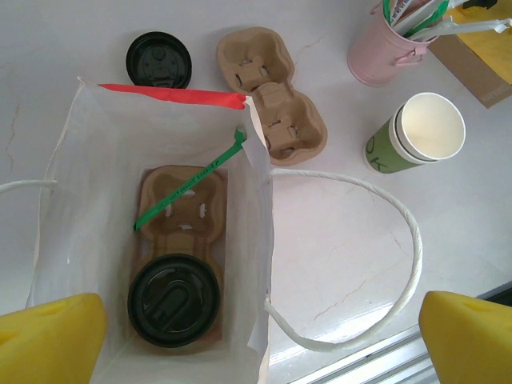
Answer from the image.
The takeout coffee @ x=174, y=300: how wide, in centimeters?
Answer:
8.7
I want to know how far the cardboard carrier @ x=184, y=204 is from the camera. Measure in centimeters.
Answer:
44.4
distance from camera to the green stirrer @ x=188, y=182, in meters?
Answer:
0.332
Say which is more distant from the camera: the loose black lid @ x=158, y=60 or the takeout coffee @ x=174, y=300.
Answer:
loose black lid
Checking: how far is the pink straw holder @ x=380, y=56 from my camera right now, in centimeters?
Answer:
46.6
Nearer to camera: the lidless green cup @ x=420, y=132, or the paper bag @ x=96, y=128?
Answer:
paper bag
